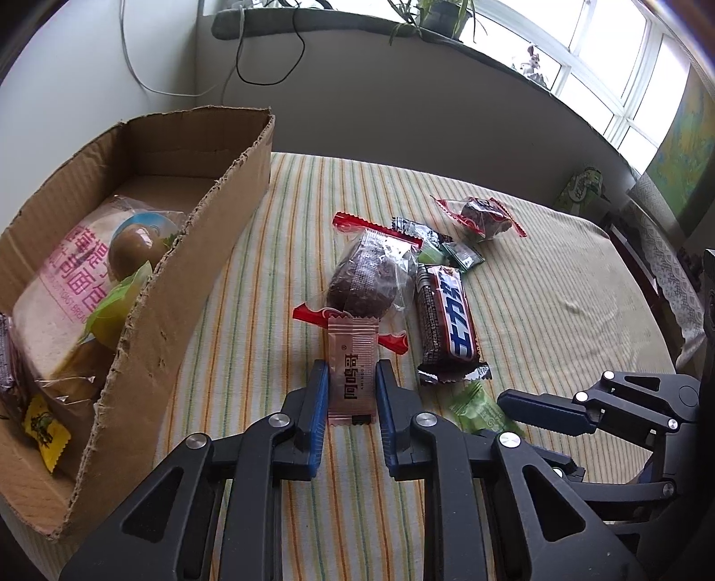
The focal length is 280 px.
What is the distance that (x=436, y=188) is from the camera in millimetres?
253

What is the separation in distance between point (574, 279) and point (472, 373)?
212 millimetres

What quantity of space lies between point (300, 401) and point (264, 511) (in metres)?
0.047

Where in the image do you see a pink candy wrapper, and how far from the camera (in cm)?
(351,371), 11.4 cm

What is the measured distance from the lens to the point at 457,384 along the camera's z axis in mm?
136

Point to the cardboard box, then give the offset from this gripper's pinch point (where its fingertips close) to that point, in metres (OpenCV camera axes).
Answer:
[178,286], offset (-0.065, -0.039, -0.042)

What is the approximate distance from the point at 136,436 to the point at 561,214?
0.490m

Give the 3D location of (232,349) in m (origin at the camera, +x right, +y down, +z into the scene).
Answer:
(-0.058, 0.025, 0.123)

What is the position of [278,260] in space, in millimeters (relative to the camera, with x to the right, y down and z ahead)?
(-45, -22, 160)

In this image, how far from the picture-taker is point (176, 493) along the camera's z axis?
0.158 feet

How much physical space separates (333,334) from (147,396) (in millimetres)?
80

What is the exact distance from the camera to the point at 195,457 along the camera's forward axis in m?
0.057

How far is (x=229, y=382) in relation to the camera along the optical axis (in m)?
0.114

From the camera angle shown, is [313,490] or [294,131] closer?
[313,490]

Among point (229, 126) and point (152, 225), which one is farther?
point (229, 126)

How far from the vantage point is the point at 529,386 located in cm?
14.2

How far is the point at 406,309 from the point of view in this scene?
125mm

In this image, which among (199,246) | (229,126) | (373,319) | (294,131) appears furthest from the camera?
(294,131)

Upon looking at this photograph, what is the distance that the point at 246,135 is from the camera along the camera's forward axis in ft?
0.559
